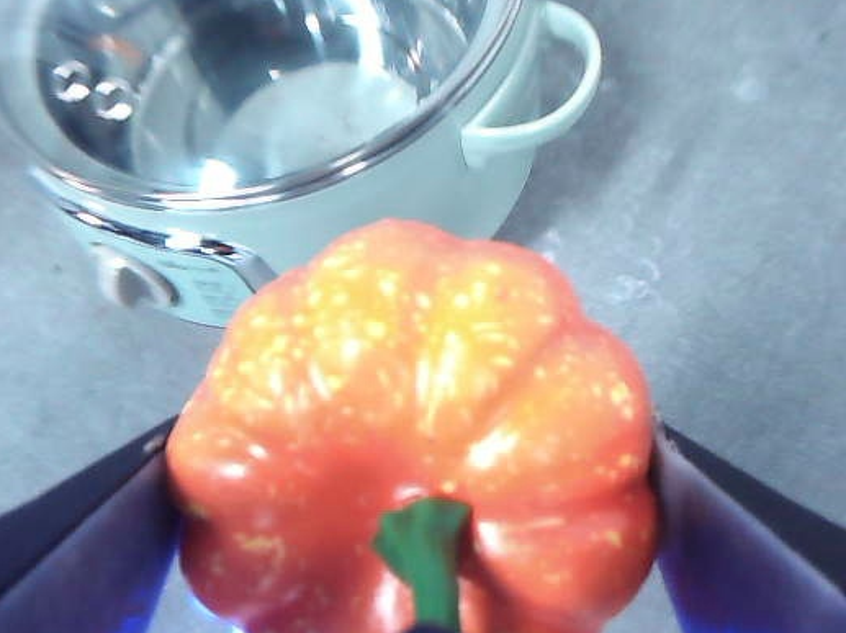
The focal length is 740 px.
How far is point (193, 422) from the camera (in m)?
0.101
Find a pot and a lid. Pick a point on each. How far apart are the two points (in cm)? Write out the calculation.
Pot: pixel (236, 112), depth ~ 43.8 cm
Lid: pixel (229, 79), depth ~ 43.8 cm
Offset across the image ~ 2.0 cm
Depth offset = 43.8 - 43.8 = 0.0 cm
Total distance = sqrt(offset across the image**2 + depth offset**2) = sqrt(2.0**2 + 0.0**2) = 2.0 cm
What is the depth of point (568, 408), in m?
0.096
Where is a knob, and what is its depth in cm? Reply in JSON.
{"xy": [128, 280], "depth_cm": 31.2}
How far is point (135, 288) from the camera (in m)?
0.318
